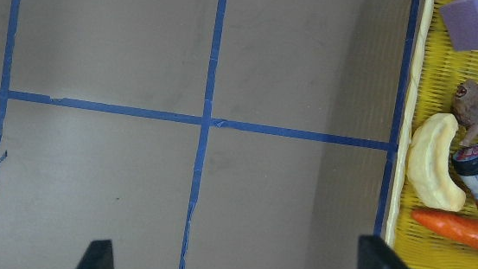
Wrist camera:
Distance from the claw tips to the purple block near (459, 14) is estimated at 43.3cm.
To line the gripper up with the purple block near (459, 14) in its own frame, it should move 27.5cm to the right and 12.7cm up.
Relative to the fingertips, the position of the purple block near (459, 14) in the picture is higher.
